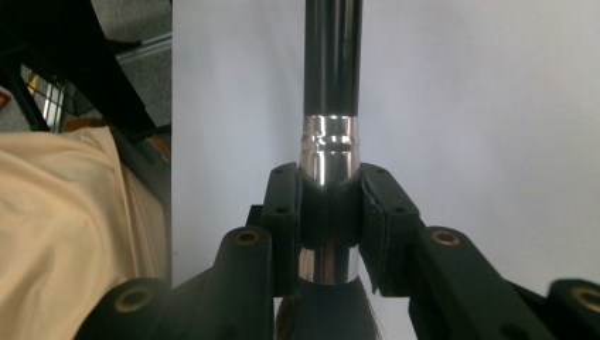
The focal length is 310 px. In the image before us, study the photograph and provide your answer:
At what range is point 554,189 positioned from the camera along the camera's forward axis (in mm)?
174

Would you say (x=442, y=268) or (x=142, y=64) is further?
(x=142, y=64)

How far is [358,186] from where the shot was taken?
0.276 ft

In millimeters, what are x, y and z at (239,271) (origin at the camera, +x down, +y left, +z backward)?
(19, 11, -58)

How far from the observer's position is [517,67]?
20.8 centimetres

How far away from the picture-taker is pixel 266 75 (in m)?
0.243

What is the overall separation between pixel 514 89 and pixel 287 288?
20.9 centimetres

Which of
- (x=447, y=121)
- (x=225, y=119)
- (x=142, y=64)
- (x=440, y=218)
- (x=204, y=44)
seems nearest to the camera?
(x=440, y=218)

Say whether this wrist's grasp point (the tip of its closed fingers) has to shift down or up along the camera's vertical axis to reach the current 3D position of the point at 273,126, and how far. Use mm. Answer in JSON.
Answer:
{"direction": "up", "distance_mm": 37}

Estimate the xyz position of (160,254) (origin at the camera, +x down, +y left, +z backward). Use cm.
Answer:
(7.0, 11.4, -25.2)

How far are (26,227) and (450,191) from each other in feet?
1.026

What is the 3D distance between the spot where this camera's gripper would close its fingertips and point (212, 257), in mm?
113

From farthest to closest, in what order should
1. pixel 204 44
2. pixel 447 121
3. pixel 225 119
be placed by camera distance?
pixel 204 44
pixel 225 119
pixel 447 121

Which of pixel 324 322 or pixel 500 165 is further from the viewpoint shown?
pixel 500 165

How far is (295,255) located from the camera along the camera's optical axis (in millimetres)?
75

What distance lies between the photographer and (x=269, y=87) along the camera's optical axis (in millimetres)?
238

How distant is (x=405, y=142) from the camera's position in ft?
0.658

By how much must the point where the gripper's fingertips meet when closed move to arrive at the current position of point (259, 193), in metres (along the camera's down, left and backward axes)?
(0.009, 0.035, -0.091)

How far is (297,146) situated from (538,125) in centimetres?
15.2

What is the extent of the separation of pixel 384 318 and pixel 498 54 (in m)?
0.193

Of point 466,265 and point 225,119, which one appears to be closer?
point 466,265

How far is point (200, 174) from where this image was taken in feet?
0.715

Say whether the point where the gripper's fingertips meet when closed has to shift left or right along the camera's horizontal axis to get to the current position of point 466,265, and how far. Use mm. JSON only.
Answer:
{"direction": "right", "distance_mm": 23}

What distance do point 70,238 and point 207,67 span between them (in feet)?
0.565

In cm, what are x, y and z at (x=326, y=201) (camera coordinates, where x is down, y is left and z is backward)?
(0.9, -0.7, -8.4)

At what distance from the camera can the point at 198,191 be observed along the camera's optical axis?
0.212 m
